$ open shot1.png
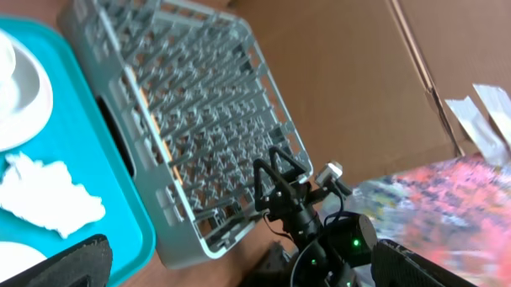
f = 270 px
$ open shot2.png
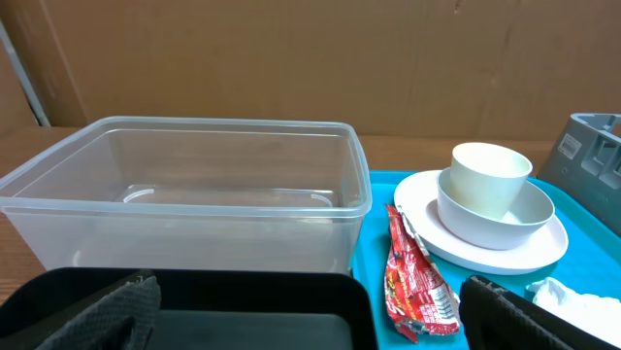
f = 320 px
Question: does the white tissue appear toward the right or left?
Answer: right

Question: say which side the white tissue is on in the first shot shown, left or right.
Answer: left

